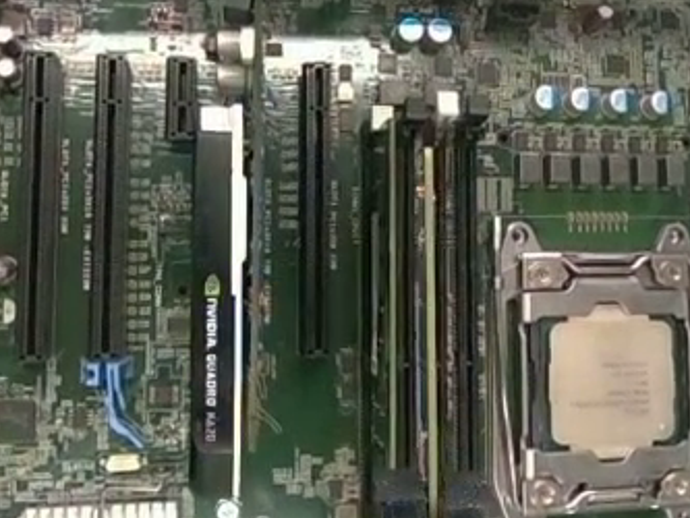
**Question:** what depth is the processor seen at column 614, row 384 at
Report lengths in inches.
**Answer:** 10.4 in.

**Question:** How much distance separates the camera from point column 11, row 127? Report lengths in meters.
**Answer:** 0.244 m.

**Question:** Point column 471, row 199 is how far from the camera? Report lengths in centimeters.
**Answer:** 26.1 cm.

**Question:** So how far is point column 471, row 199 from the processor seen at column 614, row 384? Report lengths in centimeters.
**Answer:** 7.5 cm.

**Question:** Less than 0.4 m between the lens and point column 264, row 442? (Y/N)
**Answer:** Y.

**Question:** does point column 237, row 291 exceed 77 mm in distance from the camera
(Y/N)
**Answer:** Y.

